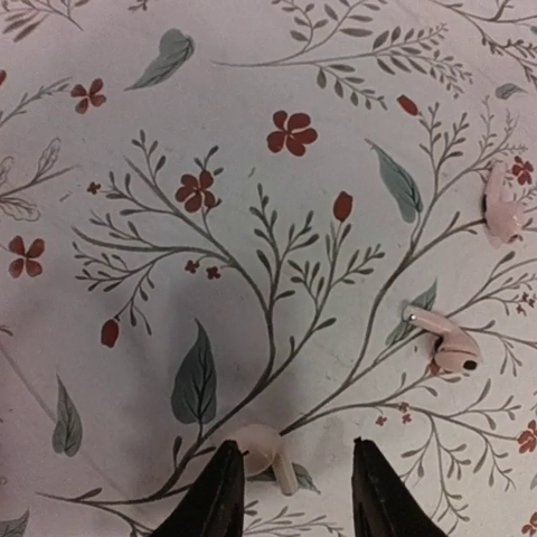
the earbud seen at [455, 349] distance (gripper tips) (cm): 6.3
